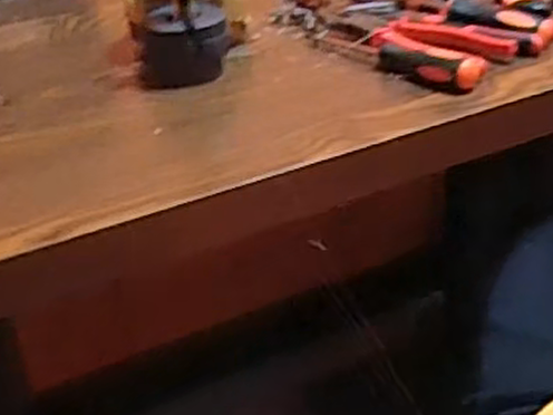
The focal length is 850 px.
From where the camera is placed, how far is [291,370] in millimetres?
1374

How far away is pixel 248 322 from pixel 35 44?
666 mm

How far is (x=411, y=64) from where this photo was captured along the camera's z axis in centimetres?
66.9

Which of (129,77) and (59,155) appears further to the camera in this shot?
(129,77)

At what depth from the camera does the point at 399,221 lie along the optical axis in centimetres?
131.3

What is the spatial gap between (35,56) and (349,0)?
0.300 m

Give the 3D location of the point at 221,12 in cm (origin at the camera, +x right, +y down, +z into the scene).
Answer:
(-4.5, -16.0, 70.1)

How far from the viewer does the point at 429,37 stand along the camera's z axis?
0.716 meters

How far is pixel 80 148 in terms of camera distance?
0.613m

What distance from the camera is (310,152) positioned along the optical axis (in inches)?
23.12

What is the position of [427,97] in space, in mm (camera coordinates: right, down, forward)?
(116, -85, 648)

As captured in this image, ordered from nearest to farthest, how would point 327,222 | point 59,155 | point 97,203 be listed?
point 97,203 < point 59,155 < point 327,222

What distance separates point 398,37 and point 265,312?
72.4cm

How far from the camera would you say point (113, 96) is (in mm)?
689

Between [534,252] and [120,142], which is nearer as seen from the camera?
[120,142]

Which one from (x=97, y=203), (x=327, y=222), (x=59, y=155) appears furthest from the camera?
(x=327, y=222)

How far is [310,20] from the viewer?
79.4 cm

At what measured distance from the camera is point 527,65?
2.245 ft

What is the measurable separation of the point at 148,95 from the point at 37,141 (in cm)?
10.0

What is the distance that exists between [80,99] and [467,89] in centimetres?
30.7

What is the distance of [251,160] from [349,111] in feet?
0.319

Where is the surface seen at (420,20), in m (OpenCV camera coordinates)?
(0.127, -0.164, 0.736)

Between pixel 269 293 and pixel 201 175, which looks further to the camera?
pixel 269 293
